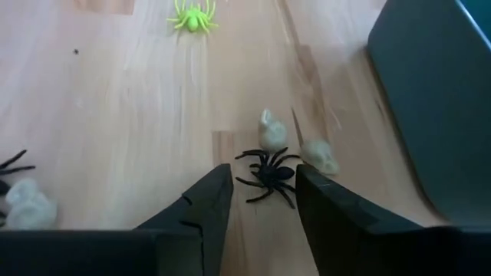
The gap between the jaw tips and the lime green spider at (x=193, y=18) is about 9.6 centimetres.
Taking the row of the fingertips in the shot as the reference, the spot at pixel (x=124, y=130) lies above it.
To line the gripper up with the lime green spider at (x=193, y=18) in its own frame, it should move 3.9 centimetres left and 6.8 centimetres up.
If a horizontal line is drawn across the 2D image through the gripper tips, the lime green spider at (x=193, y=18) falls above it.
